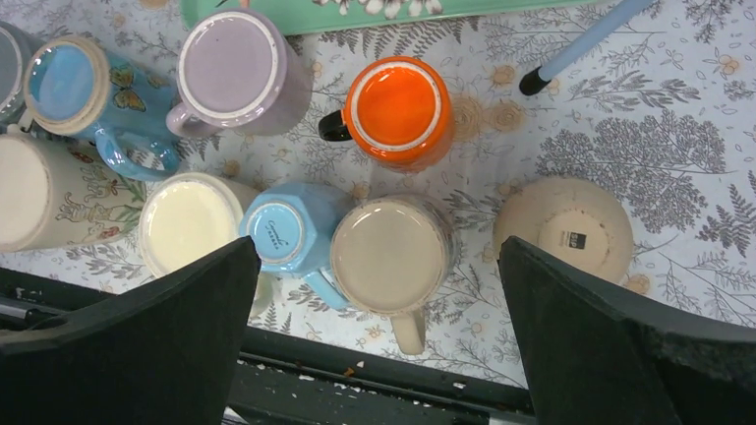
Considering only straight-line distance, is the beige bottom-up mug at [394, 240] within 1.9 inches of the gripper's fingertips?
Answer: No
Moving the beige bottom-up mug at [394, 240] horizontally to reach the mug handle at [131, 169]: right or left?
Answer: Left
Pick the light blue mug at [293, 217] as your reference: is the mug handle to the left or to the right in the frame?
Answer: Left
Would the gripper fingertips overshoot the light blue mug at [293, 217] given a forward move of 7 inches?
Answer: Yes
